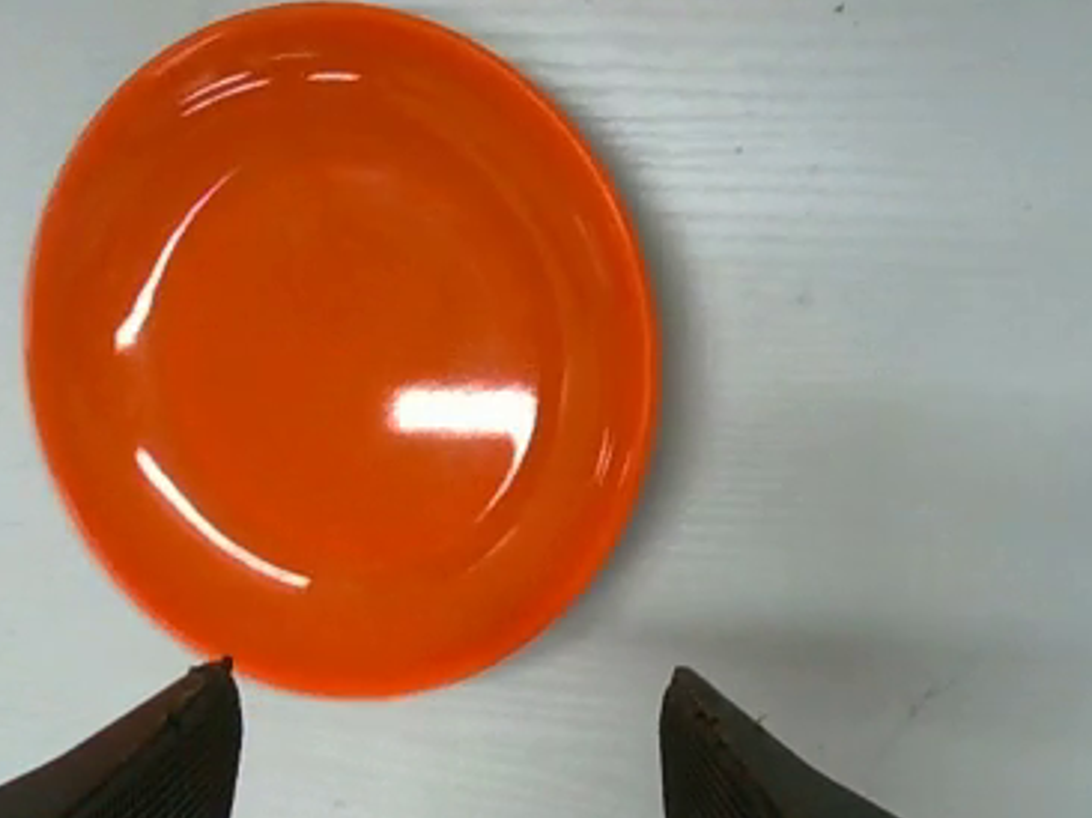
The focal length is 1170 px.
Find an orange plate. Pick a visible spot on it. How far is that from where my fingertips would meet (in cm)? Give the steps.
Where the fingertips would meet: at (446, 694), depth ≈ 14.9 cm
Orange plate: at (338, 335), depth ≈ 27.1 cm
Ahead = object depth − fingertip depth = 27.1 − 14.9 = 12.2 cm
Right of the fingertips ≈ -3.0 cm
Down from the fingertips ≈ -7.0 cm
Total distance = √(ahead² + right² + down²) = √(12.2² + (-3.0)² + (-7.0)²) = 14.4 cm
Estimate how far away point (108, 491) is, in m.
0.285
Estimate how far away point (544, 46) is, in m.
0.249
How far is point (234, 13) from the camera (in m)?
0.266
